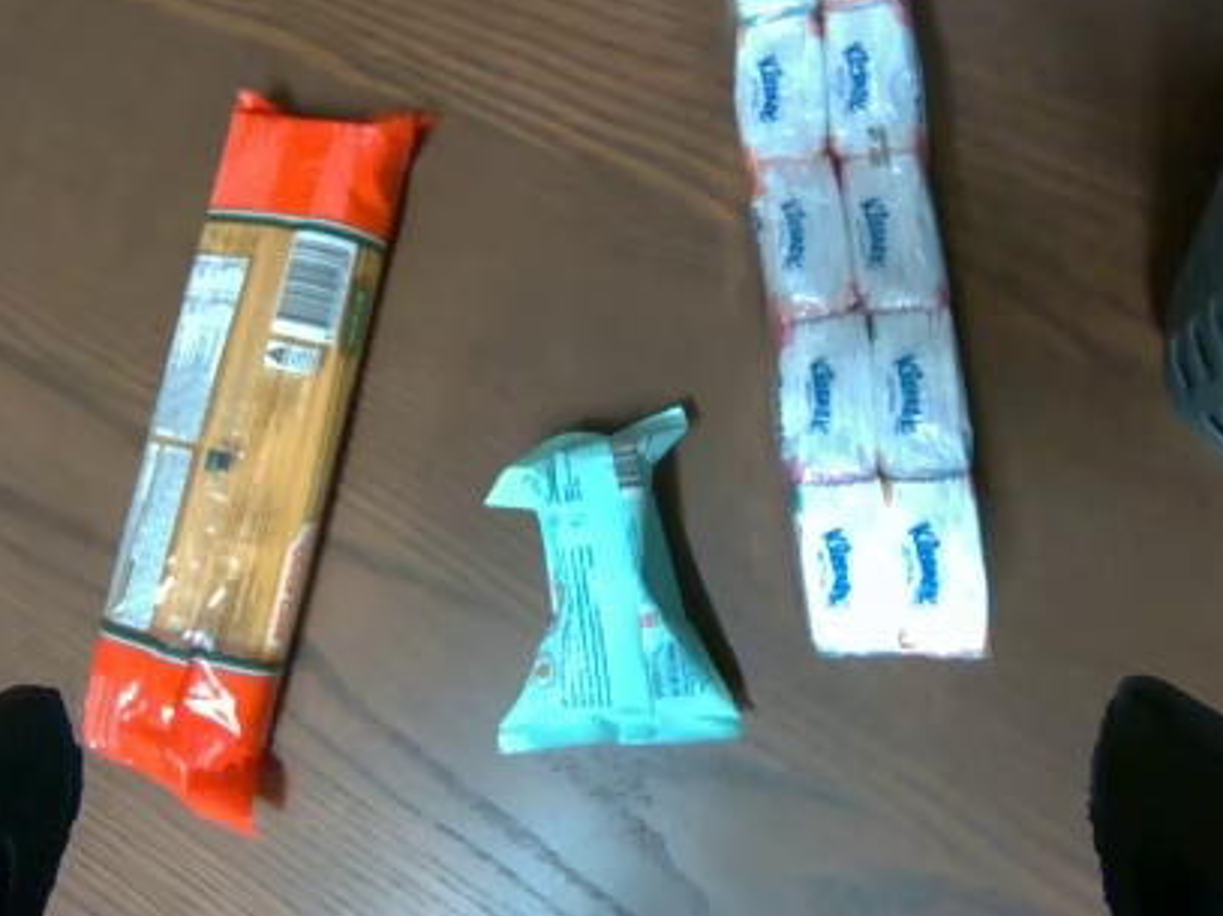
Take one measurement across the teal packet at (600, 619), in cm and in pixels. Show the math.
Physical span ≈ 11.3 cm
Opposite edges: (569, 432), (621, 743)
Span in the image = √((621 - 569)² + (743 - 432)²) = 315 px
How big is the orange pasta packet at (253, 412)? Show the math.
Physical span ≈ 27.7 cm
Opposite edges: (161, 783), (327, 121)
Span in the image = √((327 - 161)² + (783 - 121)²) = 682 px
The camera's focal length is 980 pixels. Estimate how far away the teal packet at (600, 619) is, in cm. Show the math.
Distance = focal length × physical span / span in the image = 980 × 11.3 / 315 = 35.2 cm
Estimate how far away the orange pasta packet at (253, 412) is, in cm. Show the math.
Distance = focal length × physical span / span in the image = 980 × 27.7 / 682 = 39.8 cm
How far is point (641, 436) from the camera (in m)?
0.361
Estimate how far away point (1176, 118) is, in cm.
36.0
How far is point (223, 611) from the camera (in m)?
0.389
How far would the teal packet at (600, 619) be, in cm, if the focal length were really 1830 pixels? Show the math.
Distance = focal length × physical span / span in the image = 1830 × 11.3 / 315 = 65.6 cm
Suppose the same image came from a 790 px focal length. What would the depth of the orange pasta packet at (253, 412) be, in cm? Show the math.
Distance = focal length × physical span / span in the image = 790 × 27.7 / 682 = 32.1 cm
